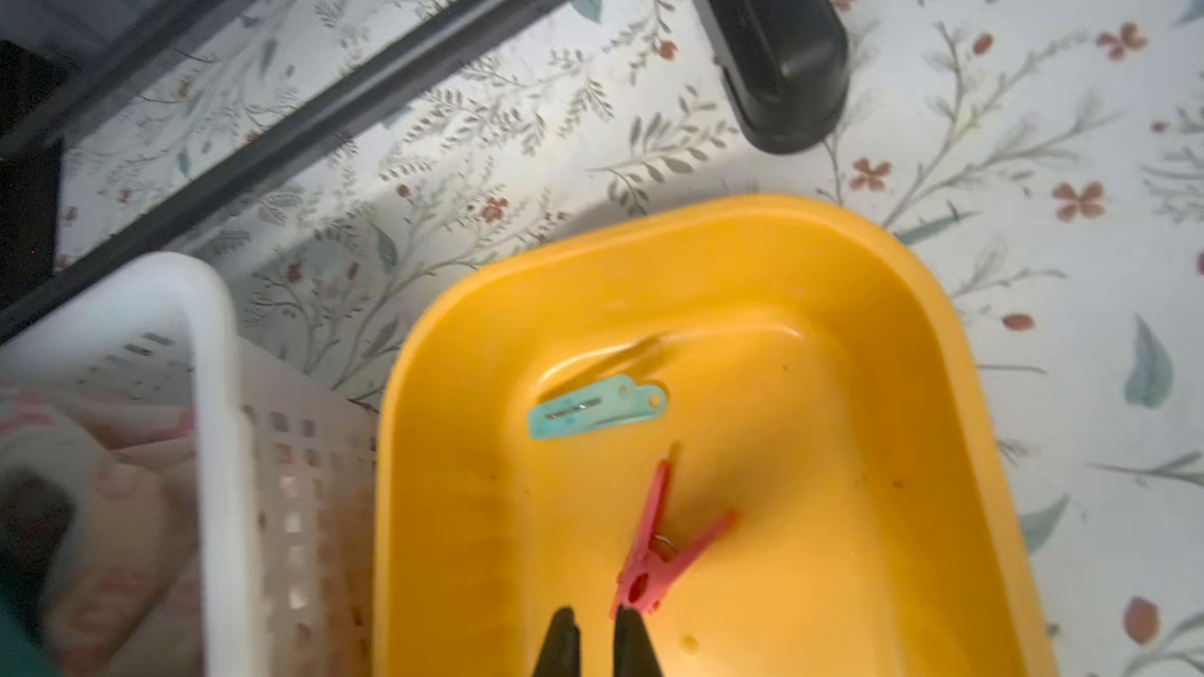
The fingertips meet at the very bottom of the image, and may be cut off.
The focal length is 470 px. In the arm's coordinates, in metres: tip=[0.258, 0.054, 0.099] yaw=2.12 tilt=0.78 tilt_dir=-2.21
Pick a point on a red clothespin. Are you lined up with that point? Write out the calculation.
Red clothespin: at (656, 552)
Where the gripper would land if lowered vertically: (686, 574)
Offset right in the image ≈ -0.012 m
Offset up in the image ≈ 0.006 m
Image right, in the arm's axes = (cos(yaw), sin(yaw)) = (cos(2.12), sin(2.12)) = (-0.522, 0.853)
Image up, in the arm's axes = (-sin(yaw), cos(yaw)) = (-0.853, -0.522)
Move = offset right × image right + offset up × image up = -0.012 × (-0.522, 0.853) + 0.006 × (-0.853, -0.522) = (0.001, -0.013) m
Goal = tip + move = (0.258, 0.054) + (0.001, -0.013) = (0.259, 0.041) m
Distance to move = √(0.001² + (-0.013)²) = 0.013 m
Lined up (within 0.02 m)? 0.013 < 0.02, so yes
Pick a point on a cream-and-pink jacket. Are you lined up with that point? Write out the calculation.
Cream-and-pink jacket: at (120, 480)
Where the gripper would land if lowered vertically: (686, 574)
Offset right in the image ≈ -0.167 m
Offset up in the image ≈ 0.030 m
Image right, in the arm's axes = (cos(yaw), sin(yaw)) = (cos(2.12), sin(2.12)) = (-0.522, 0.853)
Image up, in the arm's axes = (-sin(yaw), cos(yaw)) = (-0.853, -0.522)
Move = offset right × image right + offset up × image up = -0.167 × (-0.522, 0.853) + 0.030 × (-0.853, -0.522) = (0.062, -0.158) m
Goal = tip + move = (0.258, 0.054) + (0.062, -0.158) = (0.320, -0.104) m
Distance to move = √(0.062² + (-0.158)²) = 0.170 m
Lined up (within 0.02 m)? 0.170 ≥ 0.02, so no
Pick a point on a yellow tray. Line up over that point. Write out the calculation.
Yellow tray: at (878, 361)
Where the gripper would land if lowered vertically: (686, 574)
Offset right in the image ≈ 0.066 m
Offset up in the image ≈ 0.063 m
Image right, in the arm's axes = (cos(yaw), sin(yaw)) = (cos(2.12), sin(2.12)) = (-0.522, 0.853)
Image up, in the arm's axes = (-sin(yaw), cos(yaw)) = (-0.853, -0.522)
Move = offset right × image right + offset up × image up = 0.066 × (-0.522, 0.853) + 0.063 × (-0.853, -0.522) = (-0.088, 0.023) m
Goal = tip + move = (0.258, 0.054) + (-0.088, 0.023) = (0.170, 0.077) m
Distance to move = √((-0.088)² + 0.023²) = 0.091 m
Lined up to begin with (within 0.02 m)? 0.091 ≥ 0.02, so no
